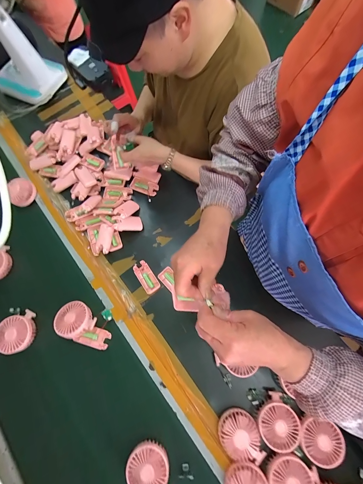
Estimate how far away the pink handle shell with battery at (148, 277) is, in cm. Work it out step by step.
Edge pixels: (135, 263), (154, 293)
Actual size ≈ 10.4 cm
Size in the image = √((154 − 135)² + (293 − 263)²) = 36 px
Focal length ≈ 220 px
Distance from the camera = focal length × actual size ÷ size in the image = 220 × 10.4 ÷ 36 = 63.6 cm
